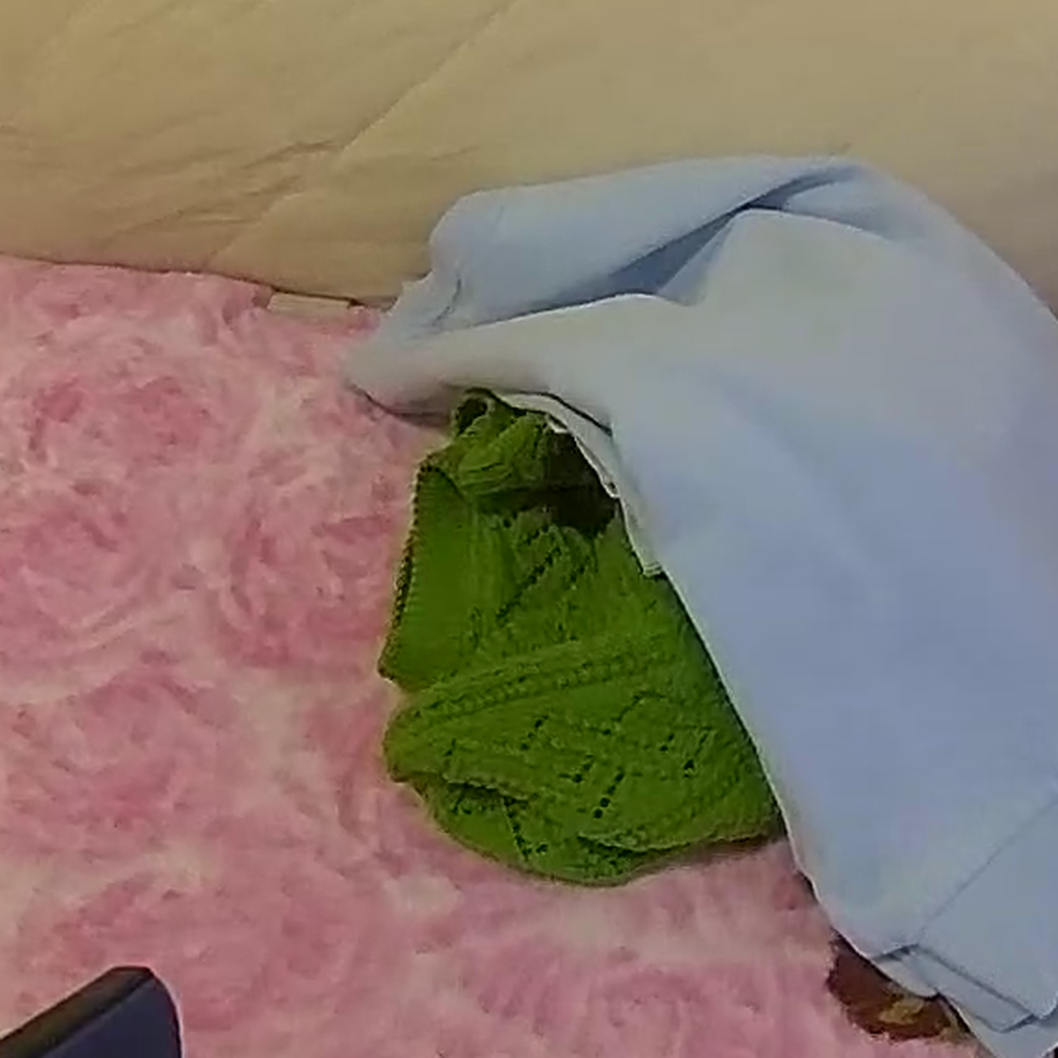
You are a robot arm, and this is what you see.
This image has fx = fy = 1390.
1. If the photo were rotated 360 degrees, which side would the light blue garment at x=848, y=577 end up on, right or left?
right
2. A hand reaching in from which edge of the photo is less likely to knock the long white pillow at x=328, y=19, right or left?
right
